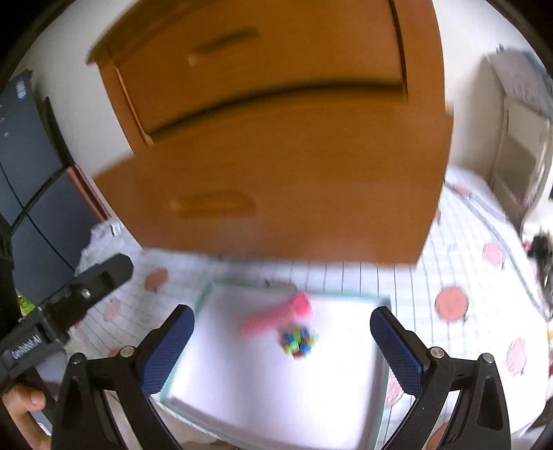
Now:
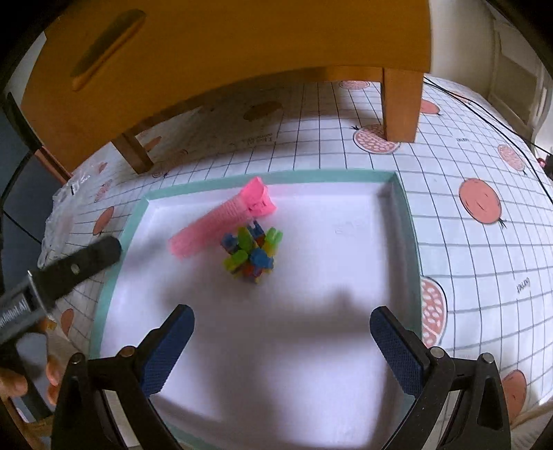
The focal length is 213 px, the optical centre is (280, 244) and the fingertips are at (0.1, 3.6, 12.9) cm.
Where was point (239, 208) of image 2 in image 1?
[291, 314]
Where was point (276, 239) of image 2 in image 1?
[315, 338]
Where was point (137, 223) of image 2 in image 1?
[206, 300]
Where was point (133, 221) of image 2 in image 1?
[202, 298]
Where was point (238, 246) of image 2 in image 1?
[293, 339]
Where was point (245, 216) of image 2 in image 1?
[293, 318]
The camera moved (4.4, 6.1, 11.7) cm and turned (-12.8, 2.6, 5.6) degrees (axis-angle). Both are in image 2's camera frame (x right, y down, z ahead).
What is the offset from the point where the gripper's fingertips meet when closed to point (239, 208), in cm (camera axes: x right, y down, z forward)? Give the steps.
Match in image 1: (291, 314)
Lens distortion: too large to triangulate
Estimated depth ≈ 17.9 cm
Right of the camera = (x − centre x) × depth ÷ focal length = (239 − 280) × 17.9 ÷ 213 = -3.4 cm
Down from the camera = (y − centre y) × depth ÷ focal length = (208 − 244) × 17.9 ÷ 213 = -3.0 cm
Offset = (right, down, depth) − fingertips = (-3.4, -3.0, 17.9) − (0.1, 3.6, 12.9) = (-3.5, -6.6, 5.0) cm
Would closing now pinch that exact spot? no
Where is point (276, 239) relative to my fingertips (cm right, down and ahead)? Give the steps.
Match in image 1: (315, 338)
Lens distortion: too large to triangulate
Estimated depth ≈ 14.9 cm
Right of the camera = (x − centre x) × depth ÷ focal length = (276 − 280) × 14.9 ÷ 213 = -0.3 cm
Down from the camera = (y − centre y) × depth ÷ focal length = (239 − 244) × 14.9 ÷ 213 = -0.3 cm
Offset = (right, down, depth) − fingertips = (-0.3, -0.3, 14.9) − (0.1, 3.6, 12.9) = (-0.4, -3.9, 2.0) cm
Would closing now pinch that exact spot? no
